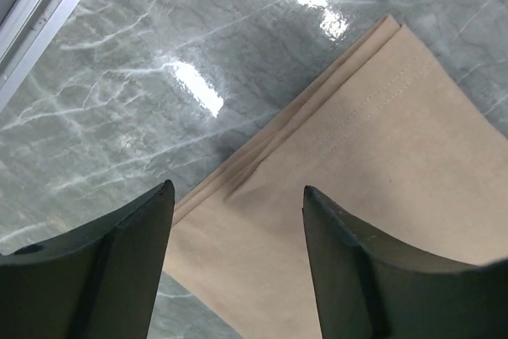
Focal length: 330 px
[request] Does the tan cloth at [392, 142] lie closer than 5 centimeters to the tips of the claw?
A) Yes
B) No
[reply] B
